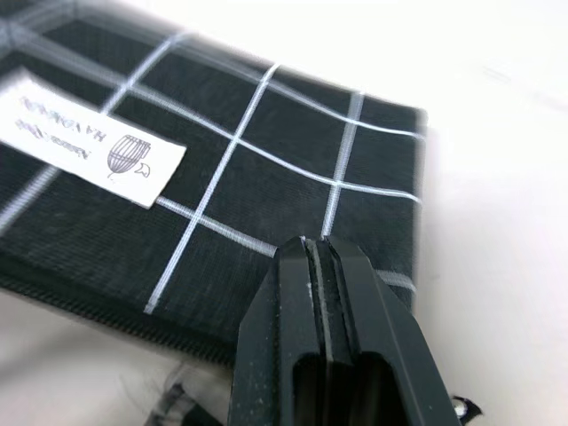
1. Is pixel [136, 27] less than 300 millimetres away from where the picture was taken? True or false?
True
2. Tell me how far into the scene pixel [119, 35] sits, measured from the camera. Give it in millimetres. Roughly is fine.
134 millimetres, roughly.
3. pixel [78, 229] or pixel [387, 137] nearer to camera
Pixel [78, 229] is nearer the lens.
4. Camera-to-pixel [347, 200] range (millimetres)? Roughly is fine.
Close to 120 millimetres.
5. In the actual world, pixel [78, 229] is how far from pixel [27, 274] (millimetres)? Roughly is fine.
~15 millimetres
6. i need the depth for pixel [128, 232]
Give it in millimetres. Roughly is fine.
Approximately 93 millimetres.
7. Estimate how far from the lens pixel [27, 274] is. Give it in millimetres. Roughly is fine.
82 millimetres from the camera.
